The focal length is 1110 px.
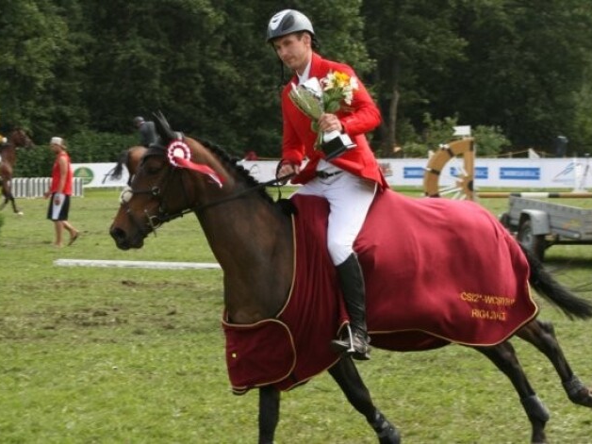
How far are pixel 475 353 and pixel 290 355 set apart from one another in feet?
12.4

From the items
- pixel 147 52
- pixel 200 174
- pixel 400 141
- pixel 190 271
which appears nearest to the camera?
pixel 200 174

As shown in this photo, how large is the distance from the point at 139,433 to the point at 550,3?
55323 millimetres

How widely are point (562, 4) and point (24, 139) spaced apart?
37354mm

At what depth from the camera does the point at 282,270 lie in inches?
244

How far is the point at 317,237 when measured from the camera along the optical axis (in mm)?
6301

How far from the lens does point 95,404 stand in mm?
7696

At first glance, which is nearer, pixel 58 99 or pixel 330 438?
pixel 330 438

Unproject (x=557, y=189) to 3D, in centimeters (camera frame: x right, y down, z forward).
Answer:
(786, -96, 3330)

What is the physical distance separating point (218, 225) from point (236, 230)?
0.36ft

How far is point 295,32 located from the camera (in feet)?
20.6

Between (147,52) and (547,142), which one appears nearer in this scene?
(147,52)

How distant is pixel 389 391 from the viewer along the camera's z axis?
806 centimetres

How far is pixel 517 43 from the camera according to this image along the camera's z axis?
5909 centimetres

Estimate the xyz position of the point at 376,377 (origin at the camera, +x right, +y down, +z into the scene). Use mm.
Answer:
(620, 1197, 8533)

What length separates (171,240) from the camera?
66.7 ft

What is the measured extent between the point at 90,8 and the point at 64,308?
38630 mm

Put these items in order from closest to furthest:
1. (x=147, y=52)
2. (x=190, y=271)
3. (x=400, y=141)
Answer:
(x=190, y=271) → (x=147, y=52) → (x=400, y=141)

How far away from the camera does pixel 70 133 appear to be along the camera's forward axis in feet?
155

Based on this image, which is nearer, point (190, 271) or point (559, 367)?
point (559, 367)

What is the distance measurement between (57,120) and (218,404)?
136 feet

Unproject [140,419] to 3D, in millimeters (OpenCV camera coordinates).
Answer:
(-1020, 1302, 7286)

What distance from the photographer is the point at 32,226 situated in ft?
78.0
